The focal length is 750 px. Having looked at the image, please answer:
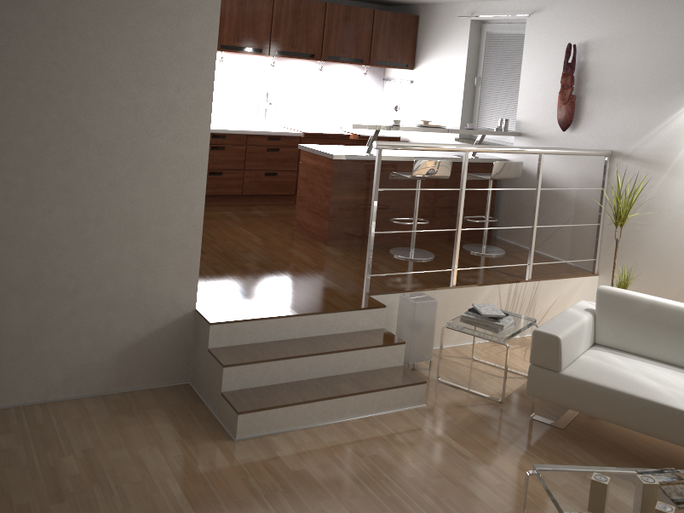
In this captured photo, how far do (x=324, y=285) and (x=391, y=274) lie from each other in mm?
470

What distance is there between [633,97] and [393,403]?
3.22 m

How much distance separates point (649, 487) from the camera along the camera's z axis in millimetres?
3169

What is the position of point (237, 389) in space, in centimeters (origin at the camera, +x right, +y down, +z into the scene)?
(-58, 71, 434)

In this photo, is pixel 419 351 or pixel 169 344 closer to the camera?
pixel 169 344

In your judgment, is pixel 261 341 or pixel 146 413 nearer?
pixel 146 413

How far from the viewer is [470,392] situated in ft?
16.3

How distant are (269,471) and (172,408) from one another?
823 millimetres

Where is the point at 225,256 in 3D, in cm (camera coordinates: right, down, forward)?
(-89, 0, 584)

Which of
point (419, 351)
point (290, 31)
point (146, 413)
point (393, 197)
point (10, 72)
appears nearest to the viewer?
point (10, 72)

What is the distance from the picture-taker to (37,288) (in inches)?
163

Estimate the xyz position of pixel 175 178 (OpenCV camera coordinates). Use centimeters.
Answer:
(-97, -45, 435)

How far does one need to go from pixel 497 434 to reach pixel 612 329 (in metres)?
1.02

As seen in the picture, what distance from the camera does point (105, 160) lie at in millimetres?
4124

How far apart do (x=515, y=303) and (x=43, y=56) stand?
3.89 meters

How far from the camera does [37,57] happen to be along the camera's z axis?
12.5 feet

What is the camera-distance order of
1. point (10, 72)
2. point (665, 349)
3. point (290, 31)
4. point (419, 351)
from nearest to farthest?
point (10, 72) < point (665, 349) < point (419, 351) < point (290, 31)

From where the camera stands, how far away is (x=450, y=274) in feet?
19.4

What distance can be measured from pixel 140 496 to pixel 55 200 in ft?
5.13

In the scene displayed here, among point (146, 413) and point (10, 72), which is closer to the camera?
point (10, 72)

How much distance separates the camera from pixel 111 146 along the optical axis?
4.12 metres

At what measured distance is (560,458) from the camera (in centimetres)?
424

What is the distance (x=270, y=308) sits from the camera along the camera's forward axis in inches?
187
